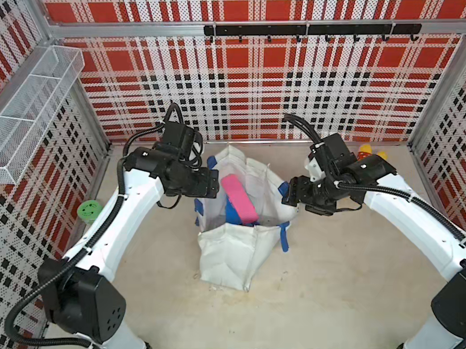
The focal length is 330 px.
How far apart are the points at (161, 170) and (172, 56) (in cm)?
58.5
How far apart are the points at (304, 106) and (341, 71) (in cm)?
17.9
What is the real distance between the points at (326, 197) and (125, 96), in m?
0.79
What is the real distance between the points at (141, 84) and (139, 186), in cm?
66.0
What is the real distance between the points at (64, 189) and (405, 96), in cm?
115.9
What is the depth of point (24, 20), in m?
0.84
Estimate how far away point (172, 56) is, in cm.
100.5
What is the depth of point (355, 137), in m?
1.25
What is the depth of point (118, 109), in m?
1.16
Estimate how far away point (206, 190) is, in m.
0.72
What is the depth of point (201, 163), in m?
0.73
